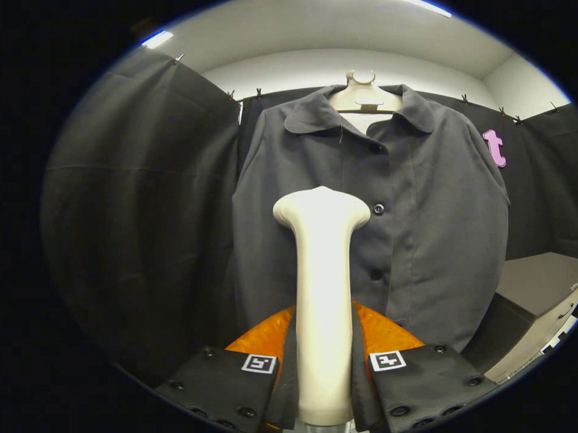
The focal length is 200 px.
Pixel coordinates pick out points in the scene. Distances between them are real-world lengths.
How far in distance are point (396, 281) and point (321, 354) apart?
7.78 inches

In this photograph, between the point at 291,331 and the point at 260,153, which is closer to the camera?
the point at 291,331

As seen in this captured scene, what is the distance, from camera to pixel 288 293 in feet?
0.88

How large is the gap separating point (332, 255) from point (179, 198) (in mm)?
773

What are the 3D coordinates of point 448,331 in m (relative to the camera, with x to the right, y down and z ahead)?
(0.233, 0.205, 0.175)

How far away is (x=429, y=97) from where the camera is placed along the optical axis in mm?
758

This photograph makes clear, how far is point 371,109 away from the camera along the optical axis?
27.8 cm

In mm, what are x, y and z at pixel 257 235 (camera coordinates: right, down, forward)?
(-47, 31, 286)

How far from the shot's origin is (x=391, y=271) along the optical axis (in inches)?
9.02

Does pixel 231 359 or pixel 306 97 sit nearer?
pixel 231 359

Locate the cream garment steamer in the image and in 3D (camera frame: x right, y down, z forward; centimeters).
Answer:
(323, 288), at (1.9, 5.0, 11.0)

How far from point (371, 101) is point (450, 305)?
0.42m

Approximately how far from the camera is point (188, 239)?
0.75 meters

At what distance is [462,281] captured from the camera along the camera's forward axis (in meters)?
0.19

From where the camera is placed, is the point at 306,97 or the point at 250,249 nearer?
the point at 250,249

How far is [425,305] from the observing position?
0.20 m

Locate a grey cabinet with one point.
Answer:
(537, 288)

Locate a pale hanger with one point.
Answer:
(363, 97)

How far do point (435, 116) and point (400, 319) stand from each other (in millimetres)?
394

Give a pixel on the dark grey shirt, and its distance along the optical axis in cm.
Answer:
(416, 228), 22.9 cm

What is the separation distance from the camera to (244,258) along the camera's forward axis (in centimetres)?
28.0
